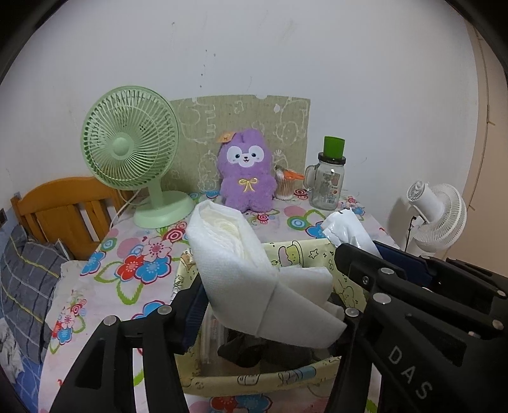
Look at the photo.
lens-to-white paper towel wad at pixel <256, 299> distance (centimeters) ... 7.2
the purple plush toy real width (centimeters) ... 12.3
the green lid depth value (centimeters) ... 41.5
